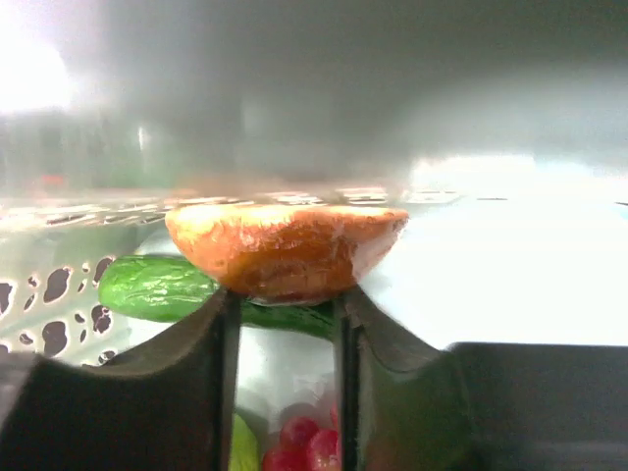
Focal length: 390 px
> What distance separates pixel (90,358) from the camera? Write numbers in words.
sixteen centimetres
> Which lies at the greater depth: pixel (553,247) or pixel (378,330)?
pixel (553,247)
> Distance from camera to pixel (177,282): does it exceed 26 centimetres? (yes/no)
no
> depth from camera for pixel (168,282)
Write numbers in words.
sixteen centimetres
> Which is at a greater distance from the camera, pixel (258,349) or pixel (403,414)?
pixel (258,349)
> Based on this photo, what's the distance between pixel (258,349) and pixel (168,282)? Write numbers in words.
five centimetres
